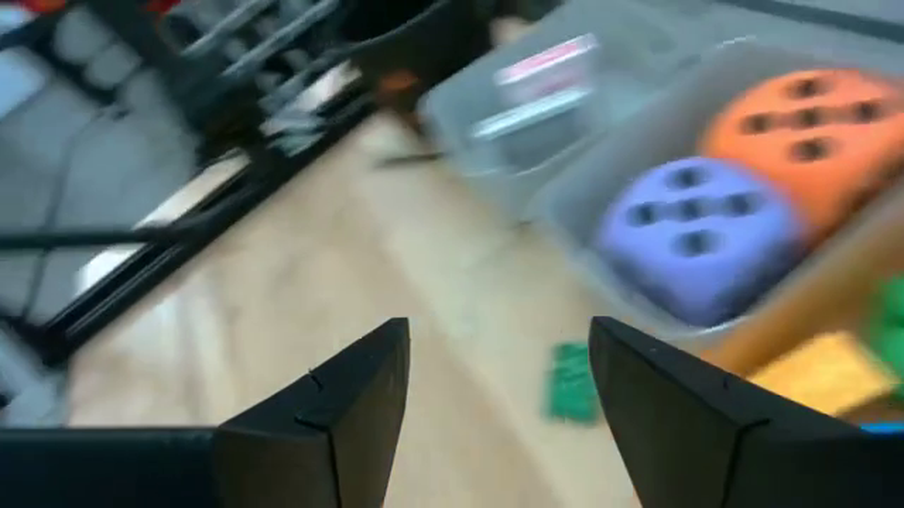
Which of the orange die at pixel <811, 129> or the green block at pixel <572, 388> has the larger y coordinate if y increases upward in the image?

The orange die.

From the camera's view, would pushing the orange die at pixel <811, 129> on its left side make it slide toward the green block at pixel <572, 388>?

No.

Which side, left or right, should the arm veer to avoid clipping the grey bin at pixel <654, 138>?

Left.

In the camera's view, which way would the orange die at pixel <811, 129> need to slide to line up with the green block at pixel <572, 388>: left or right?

Left.

